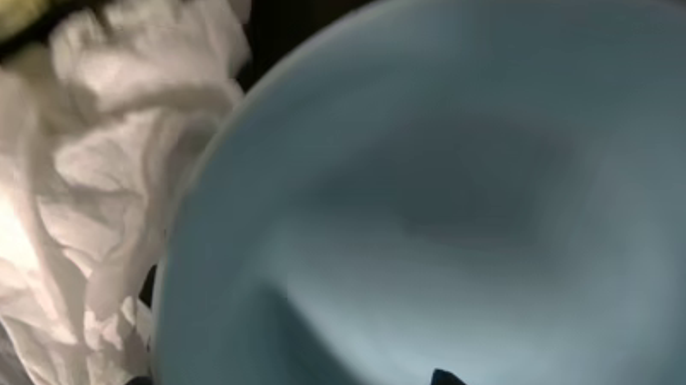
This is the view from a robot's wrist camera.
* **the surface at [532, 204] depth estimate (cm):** 13.4
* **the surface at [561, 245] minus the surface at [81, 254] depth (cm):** 4.8
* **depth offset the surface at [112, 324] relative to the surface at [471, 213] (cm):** -4.5
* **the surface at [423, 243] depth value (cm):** 13.3
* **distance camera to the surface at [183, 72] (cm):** 10.2
